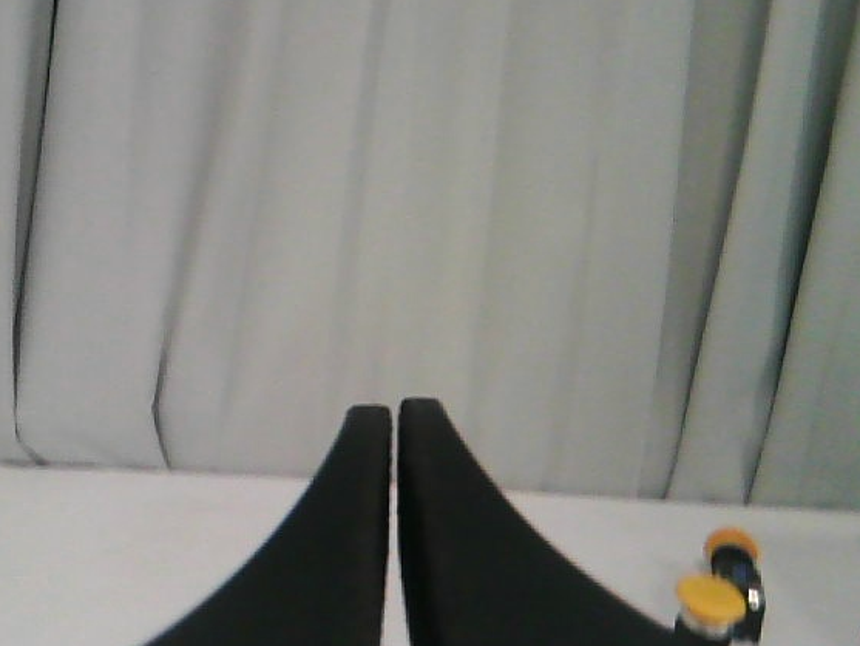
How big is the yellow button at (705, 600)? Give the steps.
Real span ≈ 3.6 cm
Edge pixels: (680, 600), (743, 600)
Apparent span = 743 − 680 = 63 px
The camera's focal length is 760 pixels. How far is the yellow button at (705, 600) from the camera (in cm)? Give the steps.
Depth = focal length × real span ÷ apparent span = 760 × 3.6 ÷ 63 = 43.4 cm
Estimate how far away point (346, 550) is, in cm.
7.5
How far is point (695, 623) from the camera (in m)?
0.429
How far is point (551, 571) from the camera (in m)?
0.071
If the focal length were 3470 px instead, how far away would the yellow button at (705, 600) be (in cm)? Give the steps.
Depth = focal length × real span ÷ apparent span = 3470 × 3.6 ÷ 63 = 198.3 cm
